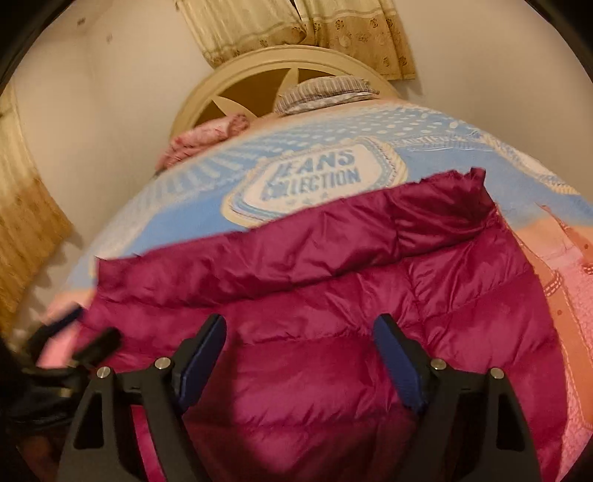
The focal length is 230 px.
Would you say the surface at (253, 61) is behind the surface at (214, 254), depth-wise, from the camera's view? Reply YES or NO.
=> YES
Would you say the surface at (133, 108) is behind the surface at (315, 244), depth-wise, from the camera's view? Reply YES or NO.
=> YES
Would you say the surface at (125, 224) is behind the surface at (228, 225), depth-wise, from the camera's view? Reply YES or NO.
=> YES
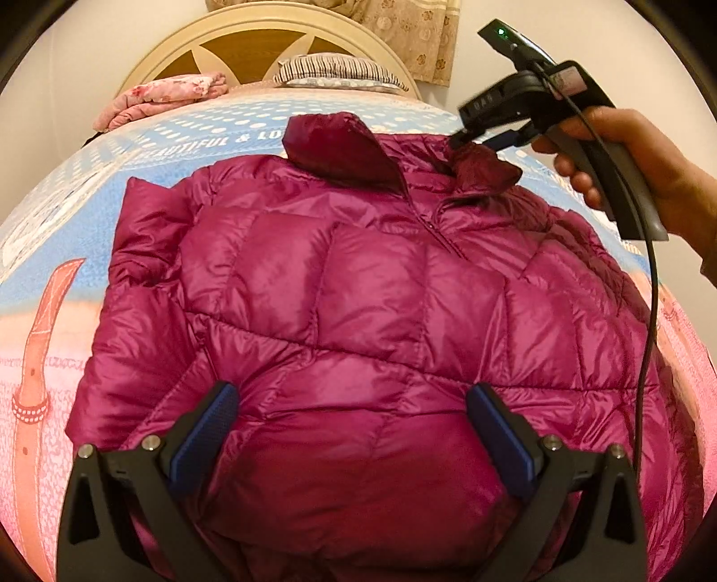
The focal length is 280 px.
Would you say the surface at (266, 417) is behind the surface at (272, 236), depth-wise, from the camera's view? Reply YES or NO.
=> NO
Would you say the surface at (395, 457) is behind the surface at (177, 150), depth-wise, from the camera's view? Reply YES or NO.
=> NO
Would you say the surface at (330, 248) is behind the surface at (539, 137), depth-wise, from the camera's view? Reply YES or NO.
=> NO
